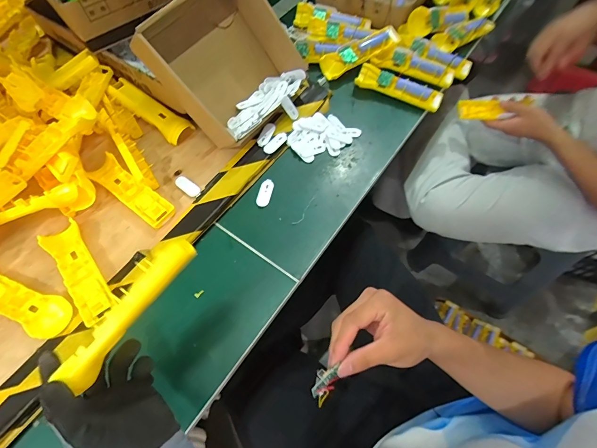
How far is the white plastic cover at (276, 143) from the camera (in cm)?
56.3
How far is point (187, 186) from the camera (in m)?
0.524
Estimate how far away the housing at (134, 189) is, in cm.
51.0
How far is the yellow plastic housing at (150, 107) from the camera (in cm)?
57.7
